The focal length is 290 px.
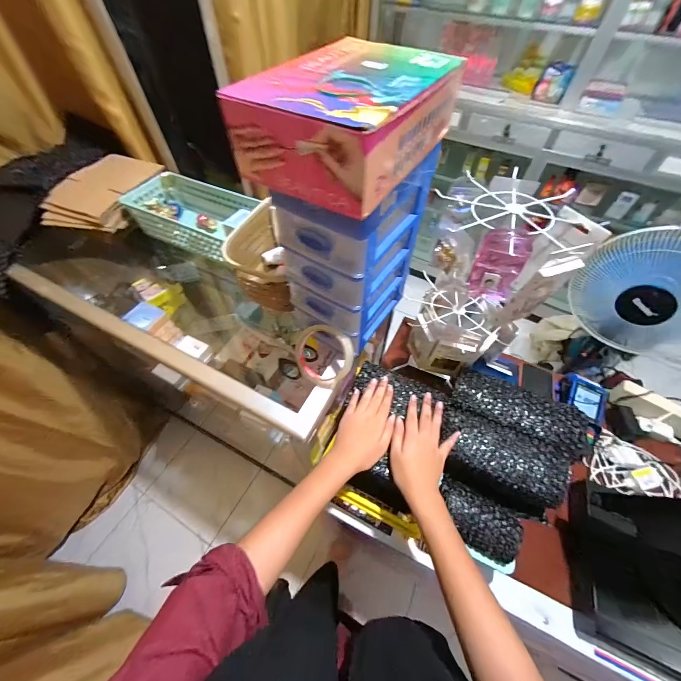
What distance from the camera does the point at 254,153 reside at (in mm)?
259

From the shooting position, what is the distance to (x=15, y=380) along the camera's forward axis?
0.810 m

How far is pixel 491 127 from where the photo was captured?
1.278 m

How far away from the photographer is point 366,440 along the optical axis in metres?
0.447

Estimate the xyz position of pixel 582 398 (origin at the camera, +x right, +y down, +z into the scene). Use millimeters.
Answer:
(545, 130, 659)

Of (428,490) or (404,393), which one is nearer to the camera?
(428,490)

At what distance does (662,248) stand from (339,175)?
1.096 m

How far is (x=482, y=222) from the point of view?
0.406 metres

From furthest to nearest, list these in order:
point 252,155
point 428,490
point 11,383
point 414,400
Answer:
point 11,383 > point 414,400 > point 428,490 > point 252,155

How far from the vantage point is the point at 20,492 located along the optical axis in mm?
1035

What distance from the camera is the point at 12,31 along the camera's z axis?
1.902ft

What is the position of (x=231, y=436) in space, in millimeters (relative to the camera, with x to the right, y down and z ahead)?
(-461, 406, 1240)

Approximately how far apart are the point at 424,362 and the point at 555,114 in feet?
4.162

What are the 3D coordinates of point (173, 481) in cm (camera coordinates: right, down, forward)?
(-73.6, 62.3, 129.3)

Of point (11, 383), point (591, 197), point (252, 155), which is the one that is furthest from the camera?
point (591, 197)

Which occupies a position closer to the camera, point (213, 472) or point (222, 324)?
point (222, 324)

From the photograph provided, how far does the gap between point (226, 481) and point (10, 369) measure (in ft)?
2.837

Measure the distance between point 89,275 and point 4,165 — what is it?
29.4 centimetres

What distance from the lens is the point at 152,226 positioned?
60.6 centimetres

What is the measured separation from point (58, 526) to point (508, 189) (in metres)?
1.755

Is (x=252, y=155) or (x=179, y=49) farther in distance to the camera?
(x=179, y=49)

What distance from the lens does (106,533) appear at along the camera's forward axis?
3.932 ft

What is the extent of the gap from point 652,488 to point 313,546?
1.084 meters
